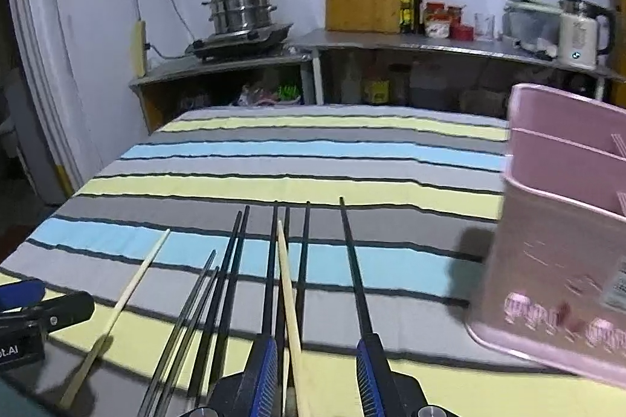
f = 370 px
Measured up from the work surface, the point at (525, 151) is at 4.3 inches.
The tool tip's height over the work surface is 3.1 inches.
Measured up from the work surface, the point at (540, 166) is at 4.0 inches.
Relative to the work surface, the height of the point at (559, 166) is 4.1 inches.
